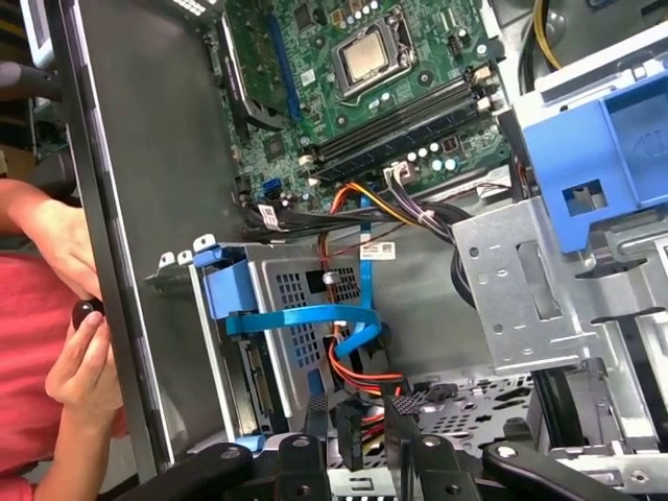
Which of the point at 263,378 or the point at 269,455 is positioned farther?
the point at 263,378

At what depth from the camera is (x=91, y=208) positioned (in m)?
0.264

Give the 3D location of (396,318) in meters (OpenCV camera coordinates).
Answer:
(0.054, 0.053, 0.351)

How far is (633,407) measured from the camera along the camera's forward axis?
13.8 cm

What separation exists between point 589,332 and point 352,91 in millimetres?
266

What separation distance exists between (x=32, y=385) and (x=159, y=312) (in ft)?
1.494

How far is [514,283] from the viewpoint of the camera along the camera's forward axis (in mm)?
153

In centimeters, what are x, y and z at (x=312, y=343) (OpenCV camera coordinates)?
(-1.2, 5.6, 26.4)

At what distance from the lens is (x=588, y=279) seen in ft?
0.461

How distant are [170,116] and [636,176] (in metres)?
0.328

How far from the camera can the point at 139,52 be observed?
33.1cm

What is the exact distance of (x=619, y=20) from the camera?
261 millimetres

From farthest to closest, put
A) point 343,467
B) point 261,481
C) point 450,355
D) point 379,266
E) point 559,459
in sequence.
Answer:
1. point 379,266
2. point 450,355
3. point 343,467
4. point 559,459
5. point 261,481

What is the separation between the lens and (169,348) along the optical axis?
0.288 m

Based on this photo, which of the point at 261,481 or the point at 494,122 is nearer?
the point at 261,481

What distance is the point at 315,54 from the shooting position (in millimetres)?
361

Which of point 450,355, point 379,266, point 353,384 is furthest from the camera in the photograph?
point 379,266

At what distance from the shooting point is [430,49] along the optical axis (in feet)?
1.022

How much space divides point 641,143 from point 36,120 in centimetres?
246.2

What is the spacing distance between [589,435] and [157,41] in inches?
16.31

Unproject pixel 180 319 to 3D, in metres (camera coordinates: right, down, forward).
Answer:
(-0.111, 0.046, 0.302)

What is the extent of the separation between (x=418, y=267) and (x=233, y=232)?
0.544ft
